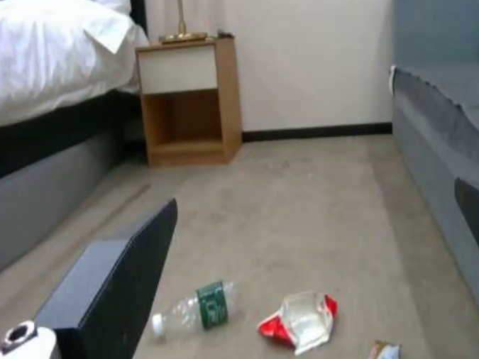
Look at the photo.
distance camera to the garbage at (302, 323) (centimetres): 66.8
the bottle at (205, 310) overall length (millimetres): 187
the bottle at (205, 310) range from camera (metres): 0.700
